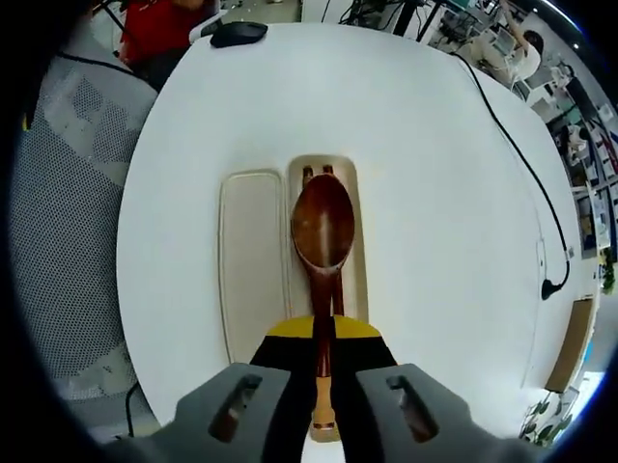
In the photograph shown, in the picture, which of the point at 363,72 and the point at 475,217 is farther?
the point at 363,72

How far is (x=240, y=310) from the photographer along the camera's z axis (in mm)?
137

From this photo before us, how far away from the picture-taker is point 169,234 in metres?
0.143

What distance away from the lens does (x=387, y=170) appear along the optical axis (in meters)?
0.175

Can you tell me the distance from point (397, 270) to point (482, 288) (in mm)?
115

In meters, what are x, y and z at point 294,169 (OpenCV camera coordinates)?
(-0.021, -0.046, 0.163)

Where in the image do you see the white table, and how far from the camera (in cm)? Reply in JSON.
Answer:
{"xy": [435, 193], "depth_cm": 17.6}

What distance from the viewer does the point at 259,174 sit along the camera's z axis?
0.162m

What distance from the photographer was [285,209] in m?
0.157

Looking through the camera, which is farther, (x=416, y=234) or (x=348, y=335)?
(x=416, y=234)

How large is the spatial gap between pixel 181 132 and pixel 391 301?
10.33 inches

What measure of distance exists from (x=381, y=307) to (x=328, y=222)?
8.4cm

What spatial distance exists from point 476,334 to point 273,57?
1.382 ft

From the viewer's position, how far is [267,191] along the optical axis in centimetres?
16.0

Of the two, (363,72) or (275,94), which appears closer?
(275,94)

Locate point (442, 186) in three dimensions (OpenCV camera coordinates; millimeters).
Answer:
(126, -40, 179)

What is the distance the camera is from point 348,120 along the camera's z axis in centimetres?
18.4

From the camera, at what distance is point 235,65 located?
195 mm
